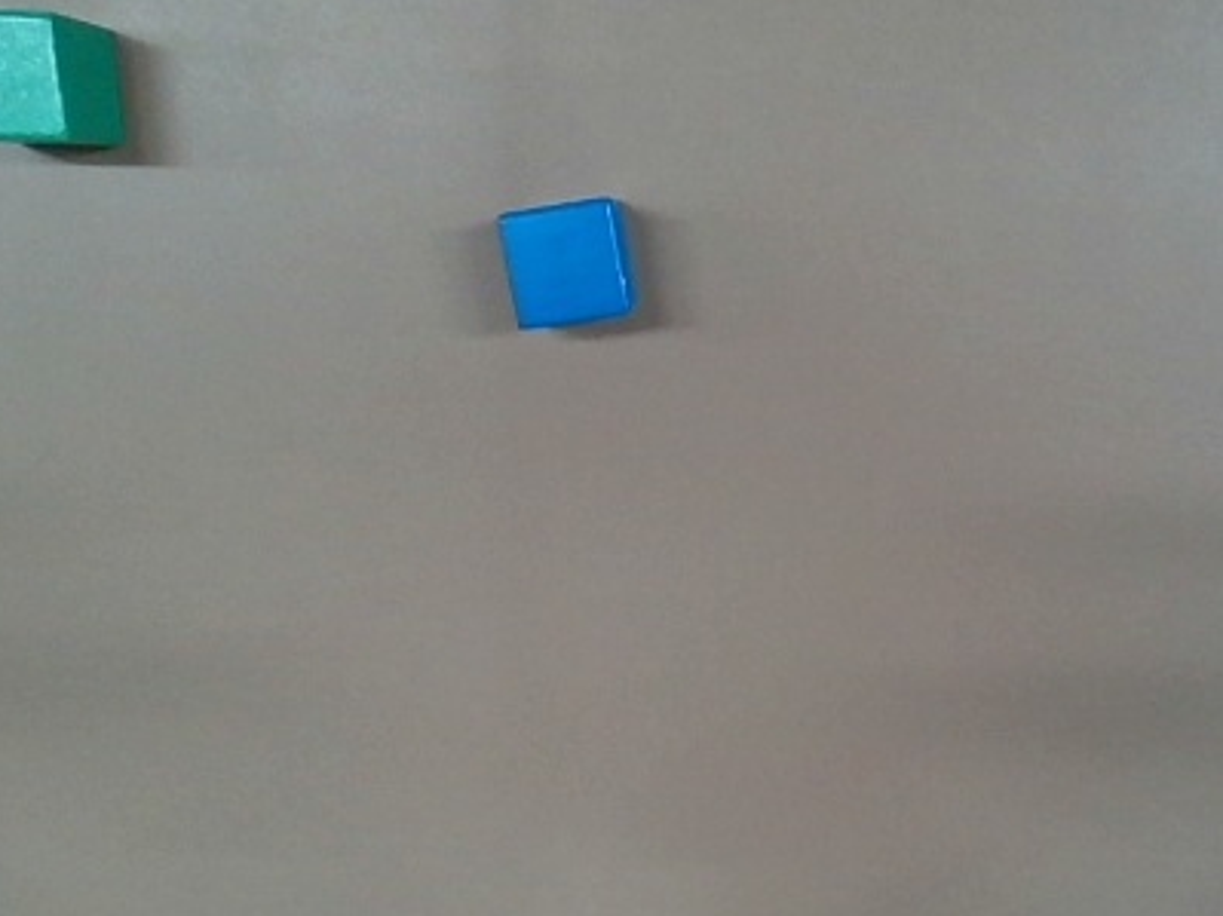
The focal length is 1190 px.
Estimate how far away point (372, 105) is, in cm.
53.4
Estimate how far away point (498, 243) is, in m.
0.553
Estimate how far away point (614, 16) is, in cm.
52.5
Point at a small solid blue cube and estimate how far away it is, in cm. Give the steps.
Position in the image: (568, 258)
Edges: (557, 205), (578, 323)
Apparent span = sqrt((578 - 557)**2 + (323 - 205)**2) = 120 px
True span ~ 5.0 cm
Depth = focal length * true span / apparent span = 1190 * 5.0 / 120 = 49.6 cm
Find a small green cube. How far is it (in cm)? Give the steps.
Position in the image: (29, 75)
Edges: (29, 13), (29, 142)
Apparent span = 142 - 13 = 129 px
True span ~ 5.0 cm
Depth = focal length * true span / apparent span = 1190 * 5.0 / 129 = 46.1 cm
